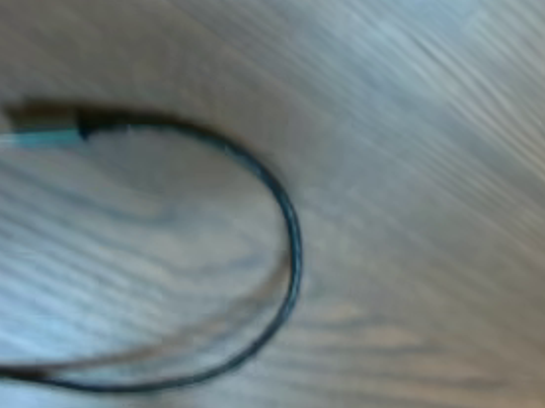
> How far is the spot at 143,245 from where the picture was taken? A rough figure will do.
27 cm
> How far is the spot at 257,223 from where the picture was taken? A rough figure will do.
27 cm
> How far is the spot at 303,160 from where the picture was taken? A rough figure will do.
26 cm
